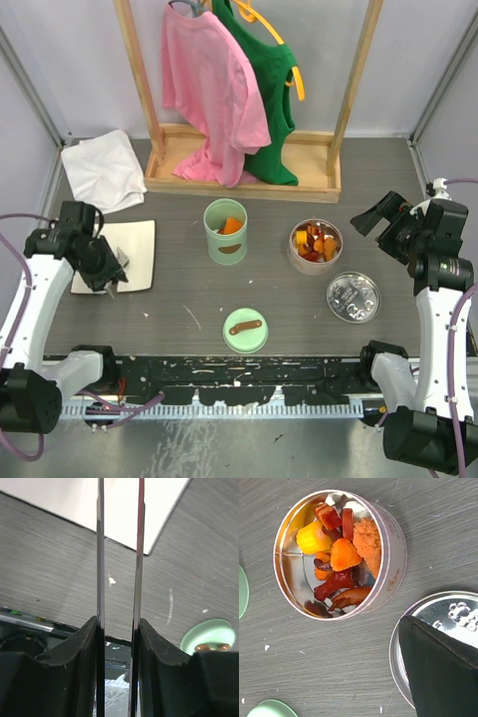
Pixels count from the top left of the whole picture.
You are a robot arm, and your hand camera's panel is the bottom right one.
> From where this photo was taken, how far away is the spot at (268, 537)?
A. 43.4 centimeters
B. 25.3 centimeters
A. 43.4 centimeters
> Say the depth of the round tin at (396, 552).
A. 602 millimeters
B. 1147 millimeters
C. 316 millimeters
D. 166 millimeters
C. 316 millimeters
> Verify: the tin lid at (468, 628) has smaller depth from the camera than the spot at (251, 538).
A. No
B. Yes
B. Yes
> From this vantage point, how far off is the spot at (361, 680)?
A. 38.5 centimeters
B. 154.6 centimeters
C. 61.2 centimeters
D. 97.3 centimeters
A. 38.5 centimeters
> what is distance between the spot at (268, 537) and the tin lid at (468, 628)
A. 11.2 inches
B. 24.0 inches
A. 11.2 inches
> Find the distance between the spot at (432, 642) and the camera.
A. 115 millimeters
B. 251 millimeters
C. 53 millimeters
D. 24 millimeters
A. 115 millimeters
